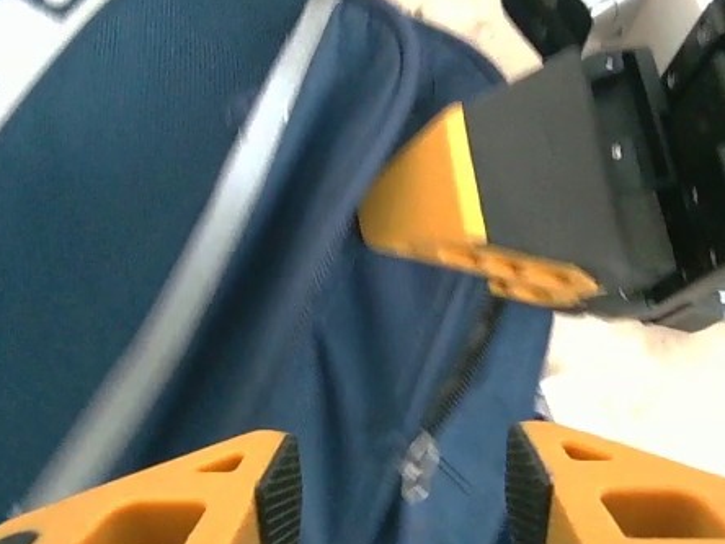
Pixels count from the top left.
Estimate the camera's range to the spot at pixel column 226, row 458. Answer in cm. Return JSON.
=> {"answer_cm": 8.4}
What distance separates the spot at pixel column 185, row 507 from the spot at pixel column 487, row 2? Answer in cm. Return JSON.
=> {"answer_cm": 52.5}
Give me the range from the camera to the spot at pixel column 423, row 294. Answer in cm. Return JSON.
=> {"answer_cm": 17.6}
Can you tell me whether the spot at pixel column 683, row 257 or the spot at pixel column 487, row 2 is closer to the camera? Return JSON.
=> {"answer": "spot at pixel column 683, row 257"}
